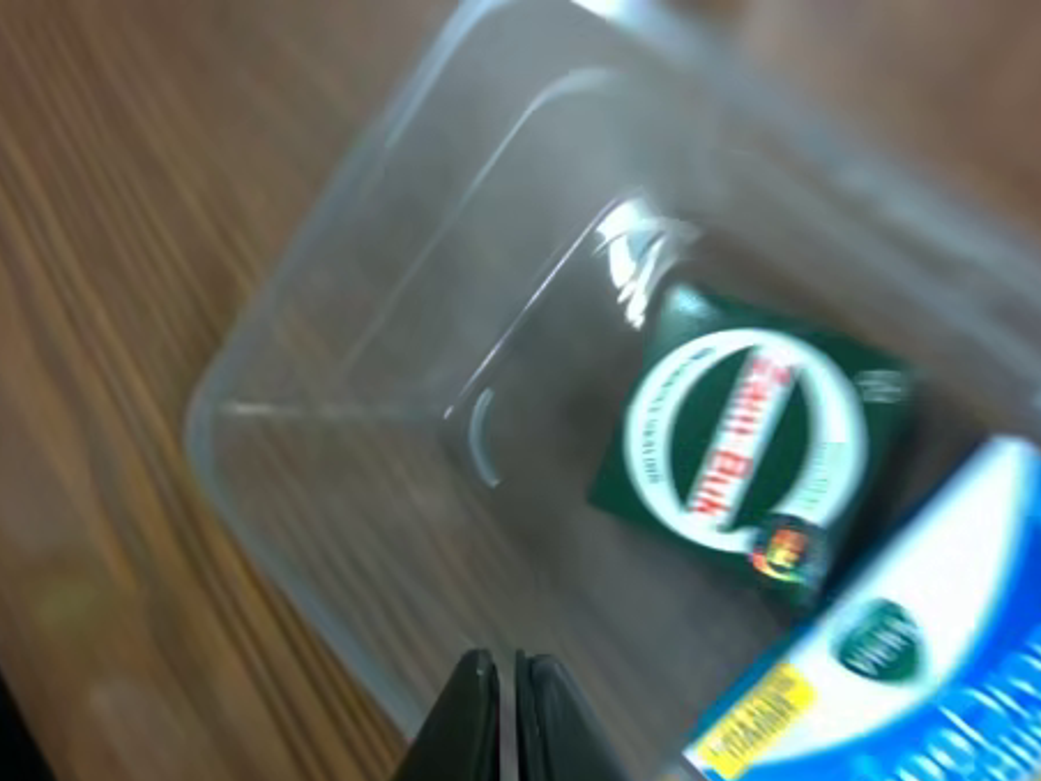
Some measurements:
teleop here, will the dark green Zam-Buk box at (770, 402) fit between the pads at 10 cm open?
yes

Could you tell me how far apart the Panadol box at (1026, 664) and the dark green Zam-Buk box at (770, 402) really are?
7.9 cm

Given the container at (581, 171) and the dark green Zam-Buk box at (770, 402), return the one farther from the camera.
the container

